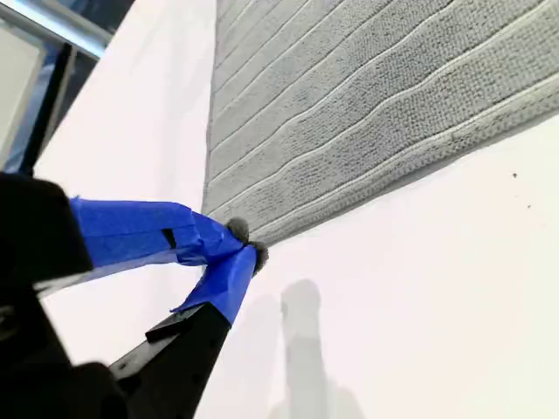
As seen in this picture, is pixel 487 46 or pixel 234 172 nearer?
pixel 487 46

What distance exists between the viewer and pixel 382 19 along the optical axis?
0.464 ft

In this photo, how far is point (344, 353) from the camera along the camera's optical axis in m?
0.11

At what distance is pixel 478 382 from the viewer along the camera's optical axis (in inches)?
3.39

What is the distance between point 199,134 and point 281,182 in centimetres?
9.1

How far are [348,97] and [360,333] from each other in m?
0.08

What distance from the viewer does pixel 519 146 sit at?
9.4 cm

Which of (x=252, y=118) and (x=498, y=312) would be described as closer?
(x=498, y=312)

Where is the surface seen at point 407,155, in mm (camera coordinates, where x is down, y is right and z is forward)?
(-16, 37, 116)

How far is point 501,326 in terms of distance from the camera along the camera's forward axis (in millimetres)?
86

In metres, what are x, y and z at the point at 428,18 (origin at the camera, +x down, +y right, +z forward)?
(-0.060, 0.046, 0.125)

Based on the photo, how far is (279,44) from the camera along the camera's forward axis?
189mm

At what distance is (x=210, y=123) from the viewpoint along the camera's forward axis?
218 millimetres

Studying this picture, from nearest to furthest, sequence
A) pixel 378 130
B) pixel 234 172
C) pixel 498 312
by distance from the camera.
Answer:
pixel 498 312
pixel 378 130
pixel 234 172

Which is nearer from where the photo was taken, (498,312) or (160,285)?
(498,312)

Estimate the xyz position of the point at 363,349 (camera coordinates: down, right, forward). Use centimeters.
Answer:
(3.8, 2.2, 10.8)

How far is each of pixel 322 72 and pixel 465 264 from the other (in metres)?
0.10

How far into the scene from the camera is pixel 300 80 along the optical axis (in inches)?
6.57

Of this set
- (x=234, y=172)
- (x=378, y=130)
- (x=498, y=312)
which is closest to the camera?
(x=498, y=312)

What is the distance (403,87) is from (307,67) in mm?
56

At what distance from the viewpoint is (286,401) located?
12.2cm

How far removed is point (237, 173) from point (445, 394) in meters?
0.12
